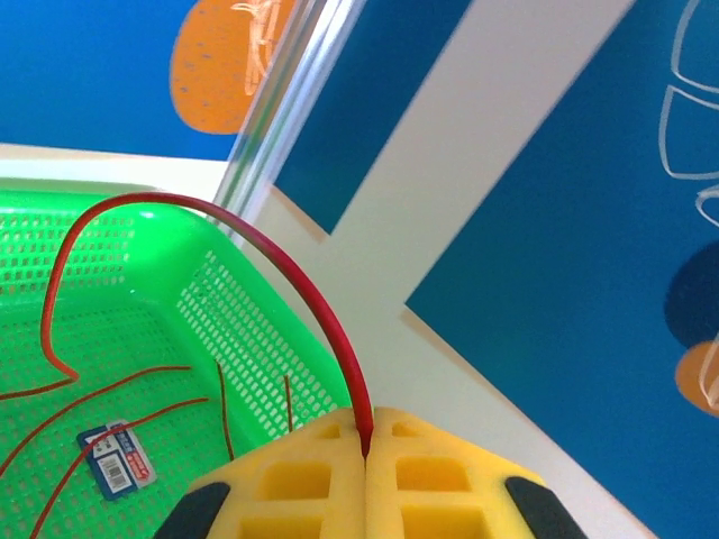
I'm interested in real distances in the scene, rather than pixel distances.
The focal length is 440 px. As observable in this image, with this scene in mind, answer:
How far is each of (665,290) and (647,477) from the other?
156 millimetres

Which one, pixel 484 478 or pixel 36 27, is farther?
pixel 36 27

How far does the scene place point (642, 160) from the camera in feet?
1.085

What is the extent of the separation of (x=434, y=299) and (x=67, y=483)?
0.319m

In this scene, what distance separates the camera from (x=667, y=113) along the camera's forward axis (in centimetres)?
31.9

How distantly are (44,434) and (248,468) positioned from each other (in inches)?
12.20

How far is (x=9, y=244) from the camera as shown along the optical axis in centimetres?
32.9

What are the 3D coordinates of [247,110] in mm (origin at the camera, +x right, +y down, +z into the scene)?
(-119, -167, 464)

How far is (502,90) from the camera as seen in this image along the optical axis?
0.374m

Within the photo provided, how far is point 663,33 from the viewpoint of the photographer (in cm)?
31.4

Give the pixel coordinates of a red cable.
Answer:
(282, 253)

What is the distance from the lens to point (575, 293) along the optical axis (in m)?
0.367

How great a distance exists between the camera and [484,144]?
0.387m

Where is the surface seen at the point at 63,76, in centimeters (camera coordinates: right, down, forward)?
(-21.4, -13.8, 31.5)

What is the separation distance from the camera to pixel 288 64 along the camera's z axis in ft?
1.443

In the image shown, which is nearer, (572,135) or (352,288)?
(572,135)

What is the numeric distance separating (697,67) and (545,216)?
0.462 feet

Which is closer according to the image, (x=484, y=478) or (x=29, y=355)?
(x=484, y=478)
